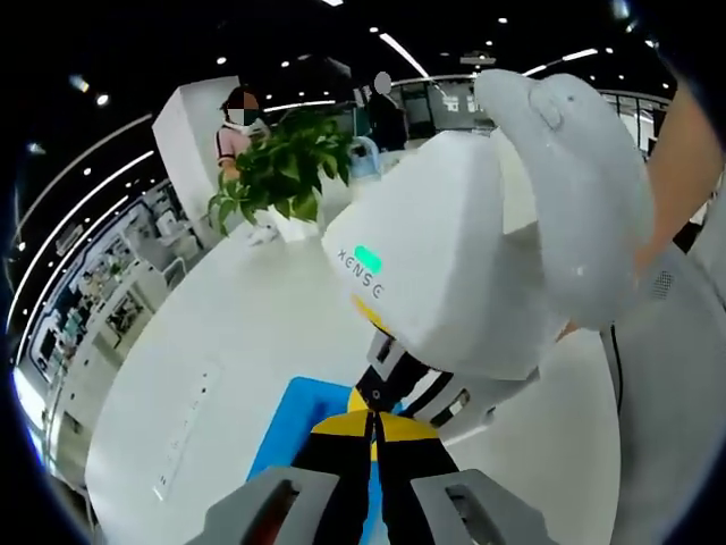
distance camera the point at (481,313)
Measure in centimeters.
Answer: about 4.3 centimeters
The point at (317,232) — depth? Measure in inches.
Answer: about 24.4 inches
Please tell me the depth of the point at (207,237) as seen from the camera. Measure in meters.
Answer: about 2.373 meters
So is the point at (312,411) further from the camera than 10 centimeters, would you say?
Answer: yes
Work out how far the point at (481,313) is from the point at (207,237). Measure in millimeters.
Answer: about 3226 millimeters
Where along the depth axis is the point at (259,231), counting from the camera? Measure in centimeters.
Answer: about 70.4 centimeters
